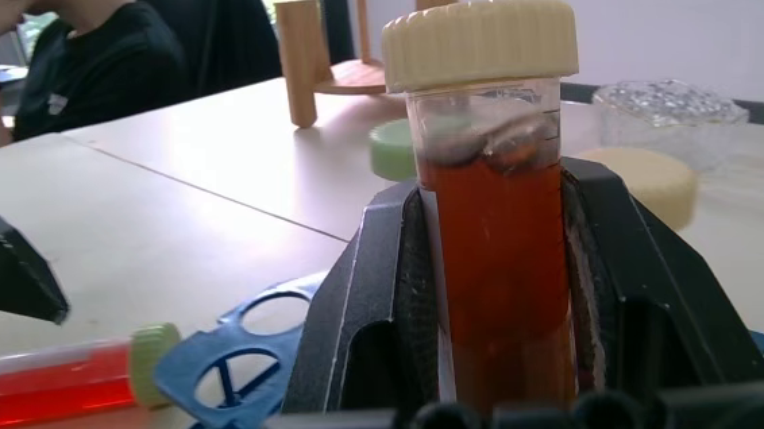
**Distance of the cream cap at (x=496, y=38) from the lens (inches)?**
3.0 inches

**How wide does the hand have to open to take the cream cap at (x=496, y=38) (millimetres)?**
11 millimetres

